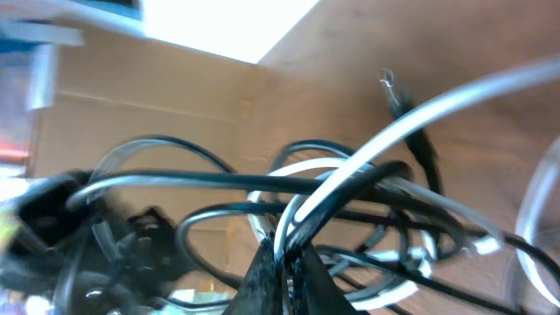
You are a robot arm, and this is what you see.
Tell me the distance from the viewpoint to the brown cardboard wall at 157,96. [cm]
Answer:
89.4cm
Tell me the distance from the viewpoint to point 115,114. [cm]
Answer:
85.4cm
Tell me the distance from the viewpoint to point 185,42. [cm]
Answer:
91.9cm
Tell me the distance from the viewpoint to point 350,50. [cm]
Answer:
45.3cm
